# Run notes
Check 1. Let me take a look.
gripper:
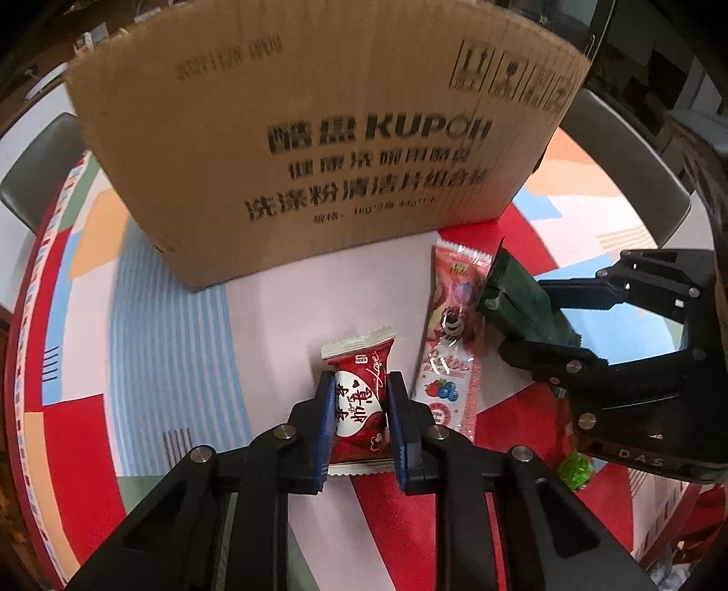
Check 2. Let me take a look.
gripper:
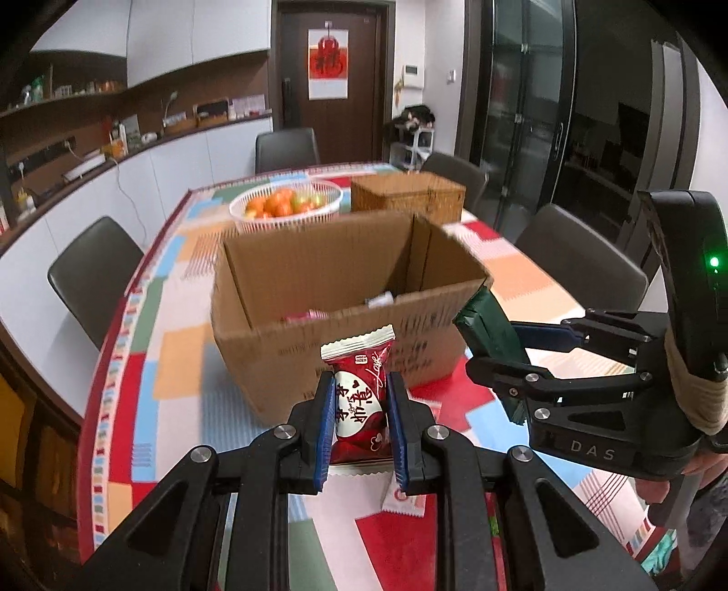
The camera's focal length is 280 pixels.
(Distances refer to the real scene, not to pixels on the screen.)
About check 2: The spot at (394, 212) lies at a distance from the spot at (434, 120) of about 2118 mm.
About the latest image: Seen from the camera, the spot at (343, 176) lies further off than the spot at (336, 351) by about 824 mm.
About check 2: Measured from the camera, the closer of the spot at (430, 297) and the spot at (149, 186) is the spot at (430, 297).
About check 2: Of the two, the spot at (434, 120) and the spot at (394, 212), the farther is the spot at (434, 120).
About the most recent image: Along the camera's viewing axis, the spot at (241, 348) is 176 mm out.
